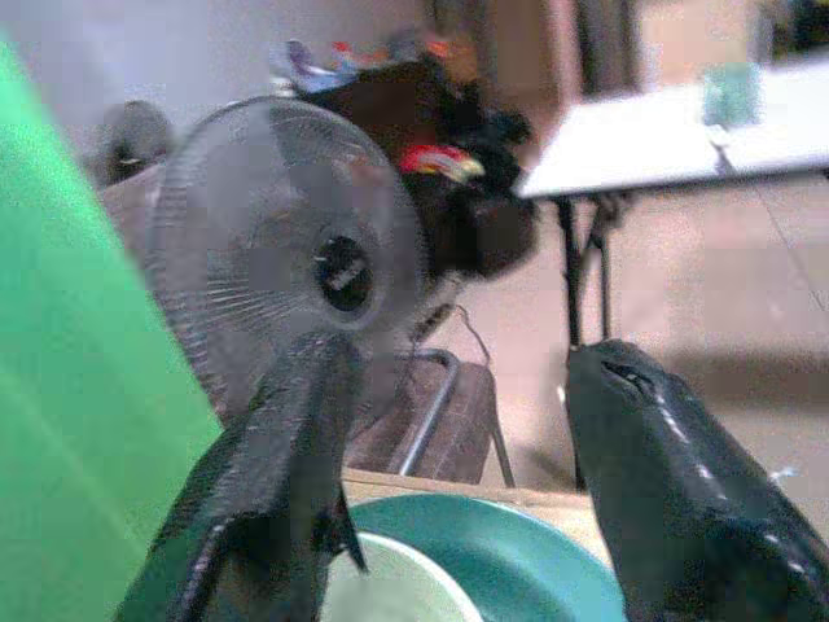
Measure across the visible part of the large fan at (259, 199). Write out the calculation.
Real span: about 25.7 cm
Edges: (218, 111), (321, 328)
Apparent span = sqrt((321 - 218)^2 + (328 - 111)^2) = 240 px
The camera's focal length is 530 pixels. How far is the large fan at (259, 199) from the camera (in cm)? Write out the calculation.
Depth = focal length * real span / apparent span = 530 * 25.7 / 240 = 56.8 cm
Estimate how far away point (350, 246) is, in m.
0.65
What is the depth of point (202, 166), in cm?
53.8
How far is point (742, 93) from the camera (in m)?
0.82
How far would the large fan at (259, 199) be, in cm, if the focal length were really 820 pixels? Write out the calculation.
Depth = focal length * real span / apparent span = 820 * 25.7 / 240 = 87.8 cm
